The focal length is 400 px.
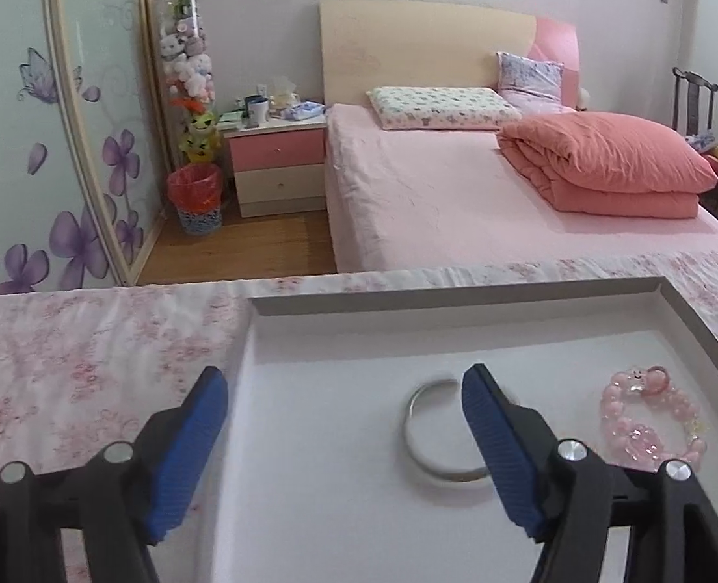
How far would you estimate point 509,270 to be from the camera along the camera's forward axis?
328 millimetres

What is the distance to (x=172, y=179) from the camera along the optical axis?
169.8cm

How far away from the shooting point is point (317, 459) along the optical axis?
0.642 feet

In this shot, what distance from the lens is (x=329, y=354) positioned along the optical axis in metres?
0.250

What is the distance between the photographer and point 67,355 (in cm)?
24.3

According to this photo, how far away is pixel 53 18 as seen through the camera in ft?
2.481

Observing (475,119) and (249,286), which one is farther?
(475,119)

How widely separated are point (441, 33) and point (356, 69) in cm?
49.3

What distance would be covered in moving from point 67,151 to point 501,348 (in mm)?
1413

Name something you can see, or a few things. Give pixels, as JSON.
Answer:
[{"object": "silver bangle", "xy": [438, 433]}, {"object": "shallow white cardboard tray", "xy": [698, 328]}]

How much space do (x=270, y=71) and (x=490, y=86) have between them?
117.1 cm

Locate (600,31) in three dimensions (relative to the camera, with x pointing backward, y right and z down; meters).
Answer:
(-1.757, 1.537, -1.593)

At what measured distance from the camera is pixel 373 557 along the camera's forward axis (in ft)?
0.504

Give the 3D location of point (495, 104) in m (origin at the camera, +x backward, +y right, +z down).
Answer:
(-1.634, 0.644, -0.860)

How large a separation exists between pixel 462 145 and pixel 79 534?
1.575 m

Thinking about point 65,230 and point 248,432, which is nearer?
point 248,432

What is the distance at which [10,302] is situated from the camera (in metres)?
0.289
